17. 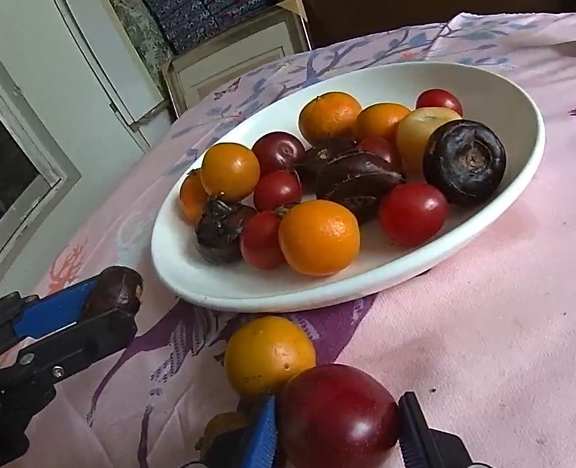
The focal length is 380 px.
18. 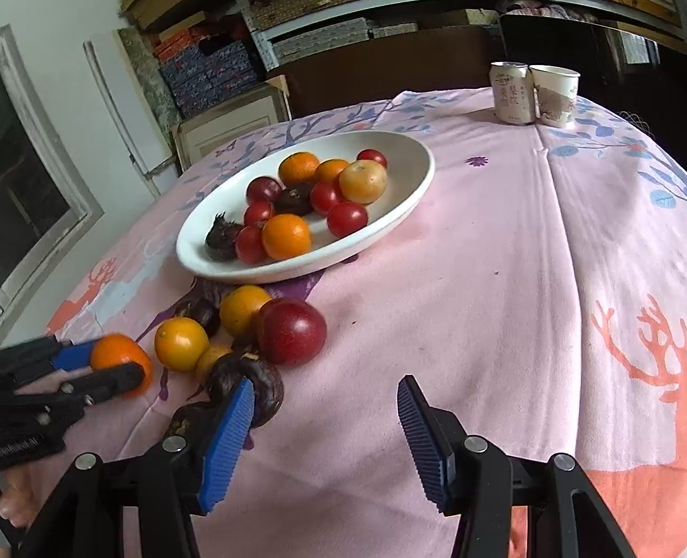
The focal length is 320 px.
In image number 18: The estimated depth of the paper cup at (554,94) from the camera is 30 centimetres.
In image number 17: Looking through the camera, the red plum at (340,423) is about 10 centimetres away.
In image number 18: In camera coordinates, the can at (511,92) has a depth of 34 centimetres.
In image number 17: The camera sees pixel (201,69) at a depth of 134 centimetres.
